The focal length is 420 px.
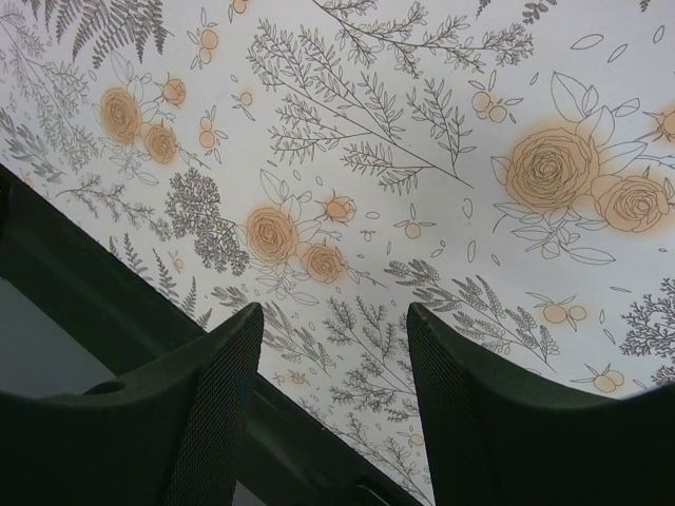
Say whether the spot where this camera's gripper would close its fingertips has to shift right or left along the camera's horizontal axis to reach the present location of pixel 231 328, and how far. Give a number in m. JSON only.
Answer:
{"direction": "left", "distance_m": 0.029}

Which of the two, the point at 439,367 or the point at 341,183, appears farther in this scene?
the point at 341,183

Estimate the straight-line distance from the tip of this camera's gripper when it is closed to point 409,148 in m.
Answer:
0.12

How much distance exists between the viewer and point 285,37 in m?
0.24

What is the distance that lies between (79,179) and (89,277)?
9.0cm

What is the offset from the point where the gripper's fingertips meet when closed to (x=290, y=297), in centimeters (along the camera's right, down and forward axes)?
(-3.2, 0.9, 14.0)

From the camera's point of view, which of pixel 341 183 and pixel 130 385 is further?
pixel 341 183

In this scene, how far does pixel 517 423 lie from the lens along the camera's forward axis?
58 mm

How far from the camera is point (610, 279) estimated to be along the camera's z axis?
207 mm

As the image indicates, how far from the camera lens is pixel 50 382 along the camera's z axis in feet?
1.50

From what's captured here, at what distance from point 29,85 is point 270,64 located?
22.7cm

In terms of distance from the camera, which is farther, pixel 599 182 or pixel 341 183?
pixel 341 183

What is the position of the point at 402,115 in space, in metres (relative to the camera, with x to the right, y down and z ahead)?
(0.035, -0.077, 0.224)

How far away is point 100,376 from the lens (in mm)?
414

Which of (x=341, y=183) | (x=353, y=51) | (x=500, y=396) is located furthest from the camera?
(x=341, y=183)

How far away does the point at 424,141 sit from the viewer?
0.732 ft

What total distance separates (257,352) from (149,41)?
0.794 ft

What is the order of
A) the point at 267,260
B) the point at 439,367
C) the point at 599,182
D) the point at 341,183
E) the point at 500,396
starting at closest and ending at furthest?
the point at 500,396, the point at 439,367, the point at 599,182, the point at 341,183, the point at 267,260

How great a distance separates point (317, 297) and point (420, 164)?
0.11 metres

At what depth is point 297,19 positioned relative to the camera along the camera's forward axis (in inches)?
9.06

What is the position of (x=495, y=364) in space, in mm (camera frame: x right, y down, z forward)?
(34, 23, 90)

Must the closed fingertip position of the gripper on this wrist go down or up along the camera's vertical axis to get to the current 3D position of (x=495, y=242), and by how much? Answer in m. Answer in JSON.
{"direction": "up", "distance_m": 0.027}

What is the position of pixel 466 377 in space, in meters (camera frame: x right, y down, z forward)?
(0.026, 0.024, 0.082)

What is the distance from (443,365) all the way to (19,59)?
40.2 cm

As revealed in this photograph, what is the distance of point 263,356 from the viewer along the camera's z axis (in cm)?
31.7

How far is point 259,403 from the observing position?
334mm

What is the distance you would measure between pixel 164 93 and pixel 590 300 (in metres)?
0.29
